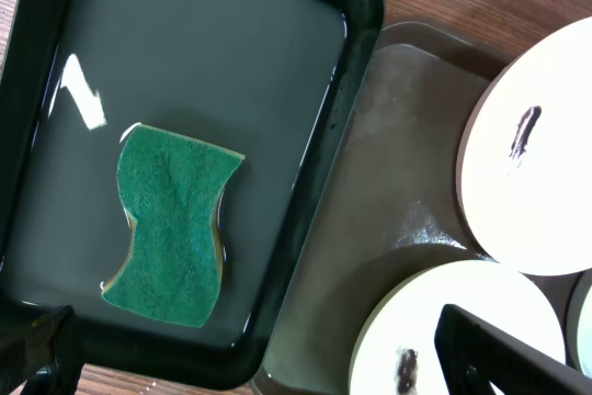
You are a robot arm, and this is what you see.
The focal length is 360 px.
The lateral offset of the smeared plate at (x=533, y=168) from the gripper fingertips is 209 millimeters right.
Counting only the direction the gripper points, the smeared plate at (x=533, y=168) is ahead of the jaw tips by 180 millimeters.
The z-distance from the camera to the sponge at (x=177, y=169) is 210 millimeters.
The camera is separated from the black tray at (x=33, y=264) by 234 millimeters.
